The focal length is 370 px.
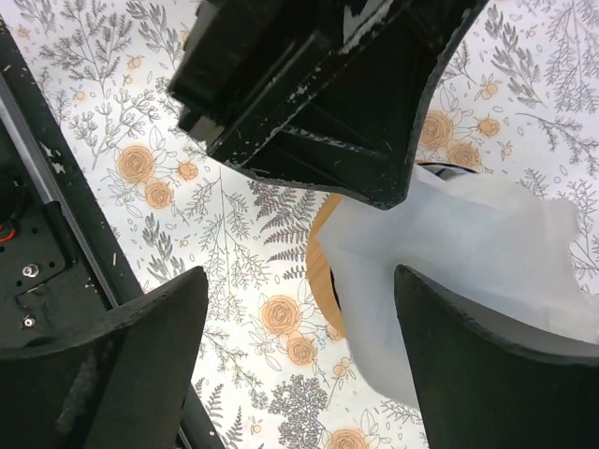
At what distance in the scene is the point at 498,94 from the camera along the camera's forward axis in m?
0.36

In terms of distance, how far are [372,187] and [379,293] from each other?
4.9 cm

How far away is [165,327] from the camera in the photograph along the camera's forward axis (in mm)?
103

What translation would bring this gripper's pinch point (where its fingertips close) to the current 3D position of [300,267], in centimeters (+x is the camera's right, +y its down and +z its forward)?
(-0.1, 2.0, 21.8)

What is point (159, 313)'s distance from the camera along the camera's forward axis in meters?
0.10

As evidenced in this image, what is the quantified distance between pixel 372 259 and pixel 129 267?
11.98 inches

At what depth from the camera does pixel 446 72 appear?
36.3 centimetres

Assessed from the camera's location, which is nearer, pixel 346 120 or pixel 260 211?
pixel 346 120

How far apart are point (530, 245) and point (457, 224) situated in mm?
27

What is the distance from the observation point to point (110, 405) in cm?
7.5

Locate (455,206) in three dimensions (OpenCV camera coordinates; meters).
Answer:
(0.062, -0.009, 0.148)

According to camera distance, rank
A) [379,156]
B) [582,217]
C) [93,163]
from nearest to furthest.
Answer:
[379,156] < [582,217] < [93,163]

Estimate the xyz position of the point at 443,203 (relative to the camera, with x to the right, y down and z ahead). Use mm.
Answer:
(57, -10, 150)

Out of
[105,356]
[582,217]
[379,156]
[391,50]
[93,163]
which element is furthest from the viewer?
[93,163]

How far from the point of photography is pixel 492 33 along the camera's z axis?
36.2 cm

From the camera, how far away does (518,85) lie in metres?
0.36

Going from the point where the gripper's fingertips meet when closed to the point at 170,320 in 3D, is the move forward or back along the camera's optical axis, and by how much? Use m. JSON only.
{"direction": "back", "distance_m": 0.042}

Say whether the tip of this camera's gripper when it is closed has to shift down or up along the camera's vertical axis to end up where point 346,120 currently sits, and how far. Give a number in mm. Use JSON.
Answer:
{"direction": "up", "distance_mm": 52}

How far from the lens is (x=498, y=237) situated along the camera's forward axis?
0.14 meters

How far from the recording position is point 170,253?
0.38m

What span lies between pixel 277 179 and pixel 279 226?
0.819 feet

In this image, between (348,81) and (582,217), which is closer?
(348,81)

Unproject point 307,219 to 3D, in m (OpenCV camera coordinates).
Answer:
(0.004, -0.009, 0.368)

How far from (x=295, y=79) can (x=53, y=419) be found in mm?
81

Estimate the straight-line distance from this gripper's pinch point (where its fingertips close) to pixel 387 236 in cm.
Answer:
4.3

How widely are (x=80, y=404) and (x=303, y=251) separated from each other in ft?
1.00

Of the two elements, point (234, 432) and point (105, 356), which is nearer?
point (105, 356)
